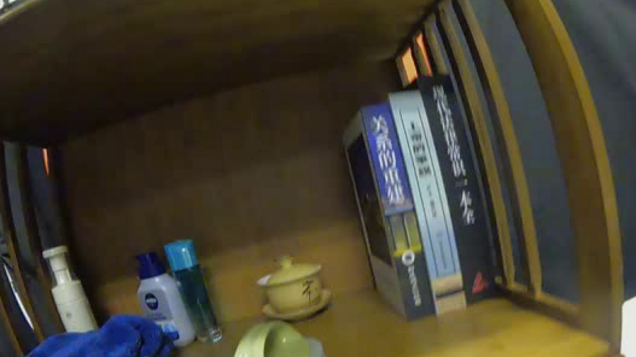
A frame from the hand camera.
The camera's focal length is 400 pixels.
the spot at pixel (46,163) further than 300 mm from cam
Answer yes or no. yes
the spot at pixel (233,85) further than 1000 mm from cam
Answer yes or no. no
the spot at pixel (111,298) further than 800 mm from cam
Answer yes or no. no
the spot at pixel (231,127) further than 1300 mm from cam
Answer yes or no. no
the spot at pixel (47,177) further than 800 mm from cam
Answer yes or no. no
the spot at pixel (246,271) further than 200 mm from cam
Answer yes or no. yes
